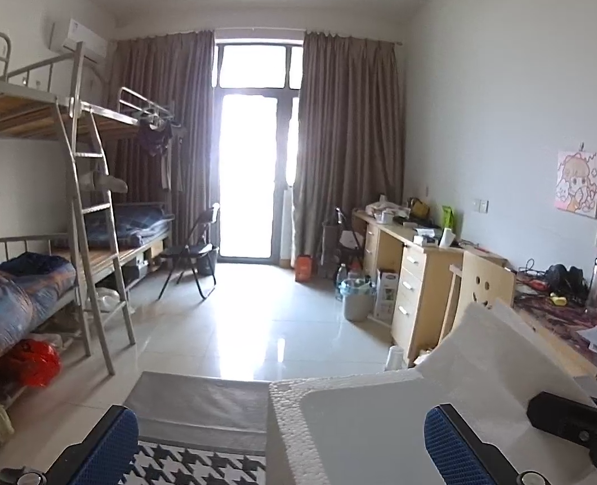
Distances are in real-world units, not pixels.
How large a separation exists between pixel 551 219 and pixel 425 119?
1.967 metres

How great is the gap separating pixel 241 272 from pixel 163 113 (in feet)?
5.986

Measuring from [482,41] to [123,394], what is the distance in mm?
3219

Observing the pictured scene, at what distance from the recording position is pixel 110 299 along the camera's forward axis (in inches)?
78.66

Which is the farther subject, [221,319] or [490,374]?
[221,319]

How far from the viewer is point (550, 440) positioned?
119 mm

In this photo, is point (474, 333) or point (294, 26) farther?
point (294, 26)

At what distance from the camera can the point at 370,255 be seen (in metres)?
2.913

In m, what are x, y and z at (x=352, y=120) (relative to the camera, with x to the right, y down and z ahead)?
(0.590, -1.352, 3.633)

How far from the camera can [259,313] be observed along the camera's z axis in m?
2.614

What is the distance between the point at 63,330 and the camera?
1.808 metres

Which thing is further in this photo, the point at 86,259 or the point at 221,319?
the point at 221,319

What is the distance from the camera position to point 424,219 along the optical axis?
9.768 feet

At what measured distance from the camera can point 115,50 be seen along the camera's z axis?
326.7 centimetres

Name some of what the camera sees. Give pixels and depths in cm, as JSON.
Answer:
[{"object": "big foam box", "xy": [368, 483], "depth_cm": 25.2}]

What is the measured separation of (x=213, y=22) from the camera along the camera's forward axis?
3314 millimetres

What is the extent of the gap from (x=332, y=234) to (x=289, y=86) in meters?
1.788

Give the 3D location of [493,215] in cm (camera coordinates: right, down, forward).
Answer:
(126.8, -22.6, 201.6)
